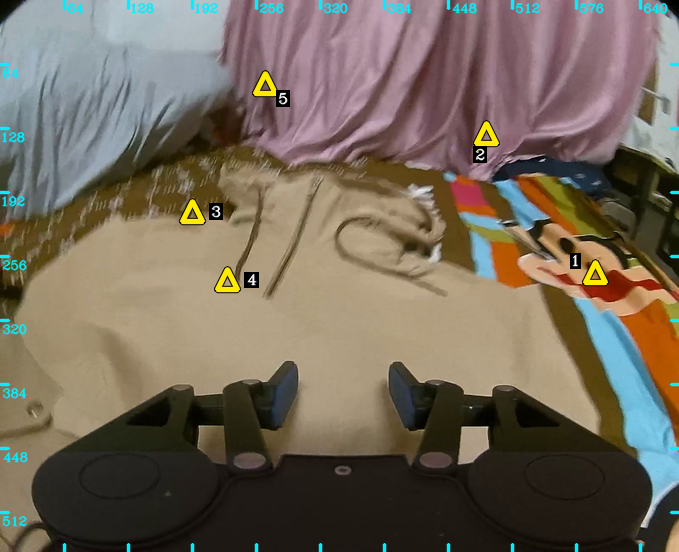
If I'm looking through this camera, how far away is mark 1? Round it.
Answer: ~0.41 m
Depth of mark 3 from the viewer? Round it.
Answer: ~0.45 m
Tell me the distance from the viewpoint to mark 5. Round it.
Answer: ~0.91 m
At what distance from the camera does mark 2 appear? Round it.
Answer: ~0.94 m
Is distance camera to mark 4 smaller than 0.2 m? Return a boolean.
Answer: false
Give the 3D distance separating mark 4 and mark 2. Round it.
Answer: ~1.05 m
